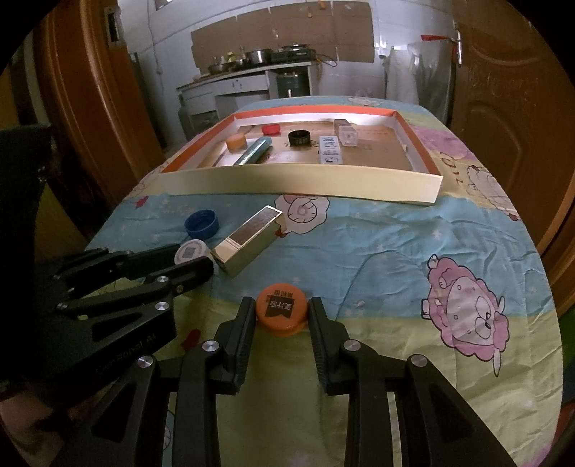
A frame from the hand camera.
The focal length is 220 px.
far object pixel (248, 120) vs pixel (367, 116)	pixel (248, 120)
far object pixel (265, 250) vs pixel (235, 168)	pixel (235, 168)
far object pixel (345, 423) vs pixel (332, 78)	pixel (332, 78)
